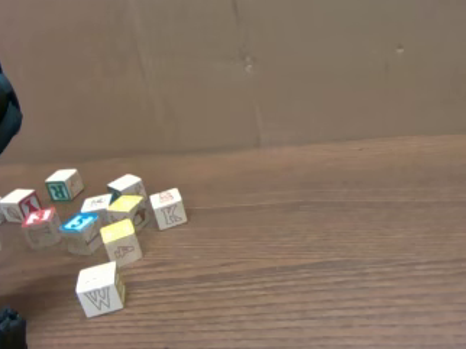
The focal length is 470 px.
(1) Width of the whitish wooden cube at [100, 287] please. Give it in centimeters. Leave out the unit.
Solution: 3.4
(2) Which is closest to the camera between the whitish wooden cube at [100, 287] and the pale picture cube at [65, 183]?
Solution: whitish wooden cube
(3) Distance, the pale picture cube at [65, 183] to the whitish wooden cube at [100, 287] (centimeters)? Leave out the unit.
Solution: 25.0
